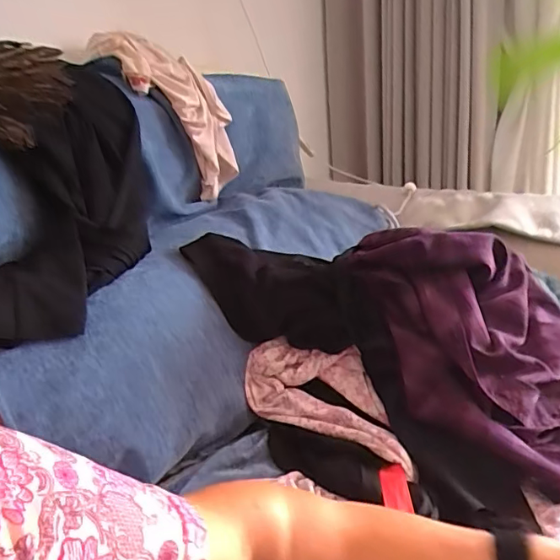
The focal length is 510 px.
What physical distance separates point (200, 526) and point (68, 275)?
17.91 inches

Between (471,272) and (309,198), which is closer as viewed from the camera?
(471,272)

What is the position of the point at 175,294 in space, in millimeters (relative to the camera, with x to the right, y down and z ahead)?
(-139, 20, 687)

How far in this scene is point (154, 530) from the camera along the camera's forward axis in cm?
25.6

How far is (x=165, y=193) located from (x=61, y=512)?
28.14 inches

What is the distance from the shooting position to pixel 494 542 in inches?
12.36

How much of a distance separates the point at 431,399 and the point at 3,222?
0.586 m

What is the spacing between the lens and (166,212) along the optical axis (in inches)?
35.84

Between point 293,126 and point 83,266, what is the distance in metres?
0.604

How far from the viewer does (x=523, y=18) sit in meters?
1.484

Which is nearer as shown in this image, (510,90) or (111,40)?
(111,40)

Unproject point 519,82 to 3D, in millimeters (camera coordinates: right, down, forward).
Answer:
(671, -553, 1438)

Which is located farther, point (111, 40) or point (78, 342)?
point (111, 40)

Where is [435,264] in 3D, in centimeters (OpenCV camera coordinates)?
(19.5, -2.0, 64.5)

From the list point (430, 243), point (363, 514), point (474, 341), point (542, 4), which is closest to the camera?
point (363, 514)

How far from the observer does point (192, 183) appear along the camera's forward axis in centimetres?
95.3

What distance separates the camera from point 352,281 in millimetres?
658

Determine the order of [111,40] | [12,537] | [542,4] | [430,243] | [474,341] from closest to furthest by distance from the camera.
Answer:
[12,537]
[474,341]
[430,243]
[111,40]
[542,4]

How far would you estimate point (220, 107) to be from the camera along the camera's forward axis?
0.924 metres

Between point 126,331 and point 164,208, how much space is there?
33.5 centimetres

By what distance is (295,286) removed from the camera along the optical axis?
0.705 meters

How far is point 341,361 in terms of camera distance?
2.203ft

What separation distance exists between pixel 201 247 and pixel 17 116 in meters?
0.293
